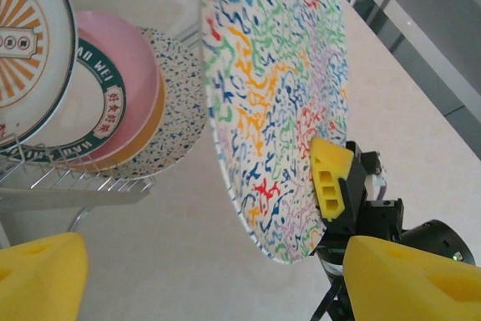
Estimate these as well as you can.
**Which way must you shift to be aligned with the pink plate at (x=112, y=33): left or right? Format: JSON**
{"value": "left"}

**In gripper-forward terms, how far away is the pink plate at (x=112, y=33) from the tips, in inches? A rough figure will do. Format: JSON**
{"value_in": 14}

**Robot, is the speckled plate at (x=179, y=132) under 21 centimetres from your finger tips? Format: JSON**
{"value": false}

